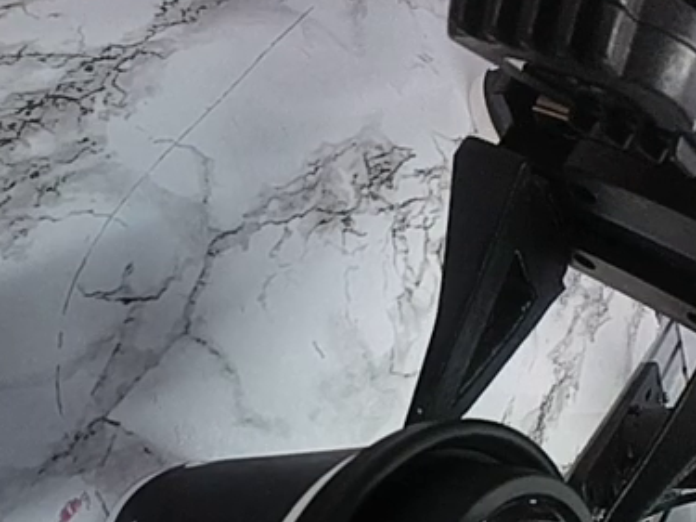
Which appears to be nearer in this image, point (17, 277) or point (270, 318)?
point (17, 277)

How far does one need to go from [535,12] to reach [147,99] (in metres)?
0.169

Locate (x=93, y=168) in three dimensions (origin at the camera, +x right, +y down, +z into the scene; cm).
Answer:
(-8.1, -3.1, 18.9)

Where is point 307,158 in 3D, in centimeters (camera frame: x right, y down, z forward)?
(-1.7, -4.2, 25.7)

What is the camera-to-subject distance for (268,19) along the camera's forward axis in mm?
259

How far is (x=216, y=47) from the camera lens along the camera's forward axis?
0.236m

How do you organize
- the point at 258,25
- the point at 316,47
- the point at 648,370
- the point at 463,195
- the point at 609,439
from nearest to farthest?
1. the point at 463,195
2. the point at 258,25
3. the point at 316,47
4. the point at 609,439
5. the point at 648,370

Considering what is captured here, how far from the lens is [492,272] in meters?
0.150

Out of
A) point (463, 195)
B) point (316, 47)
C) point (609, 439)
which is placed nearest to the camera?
point (463, 195)

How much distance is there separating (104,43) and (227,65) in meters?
0.052

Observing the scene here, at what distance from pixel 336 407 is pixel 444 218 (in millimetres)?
123

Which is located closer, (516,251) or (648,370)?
(516,251)

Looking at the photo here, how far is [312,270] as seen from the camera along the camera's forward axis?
24.7cm

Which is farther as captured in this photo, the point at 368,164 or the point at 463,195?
the point at 368,164

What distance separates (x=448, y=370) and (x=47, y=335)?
0.114 metres

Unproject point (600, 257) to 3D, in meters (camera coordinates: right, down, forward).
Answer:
(0.075, -0.002, 0.176)

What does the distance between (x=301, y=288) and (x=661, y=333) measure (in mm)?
449

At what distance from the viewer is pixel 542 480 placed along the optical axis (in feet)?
0.336

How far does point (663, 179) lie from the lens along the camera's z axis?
0.128m

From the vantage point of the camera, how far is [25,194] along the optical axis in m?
0.171

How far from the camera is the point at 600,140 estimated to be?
0.454 feet

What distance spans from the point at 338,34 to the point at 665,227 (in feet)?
0.662

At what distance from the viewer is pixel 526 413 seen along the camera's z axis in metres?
0.340
